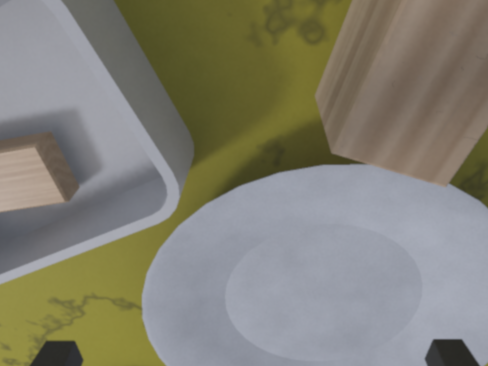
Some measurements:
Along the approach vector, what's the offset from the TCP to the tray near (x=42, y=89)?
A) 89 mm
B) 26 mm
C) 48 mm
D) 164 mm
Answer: A) 89 mm
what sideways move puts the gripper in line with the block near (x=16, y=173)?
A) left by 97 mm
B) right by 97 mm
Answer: A) left by 97 mm
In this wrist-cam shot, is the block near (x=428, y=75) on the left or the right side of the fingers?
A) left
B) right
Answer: B) right
